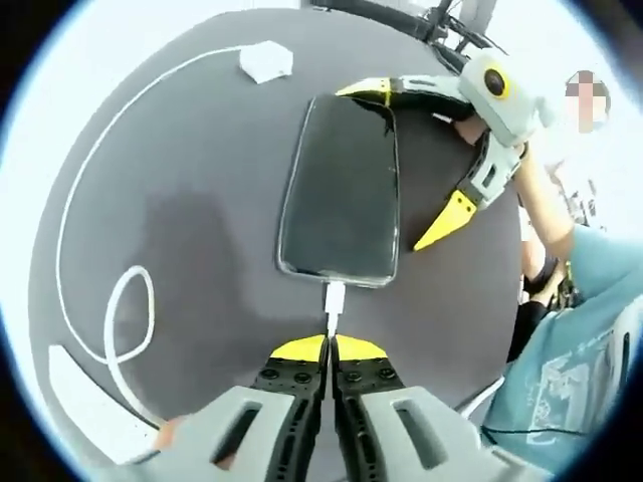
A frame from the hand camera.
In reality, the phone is 8 cm wide.
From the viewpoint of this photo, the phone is 14 cm away.
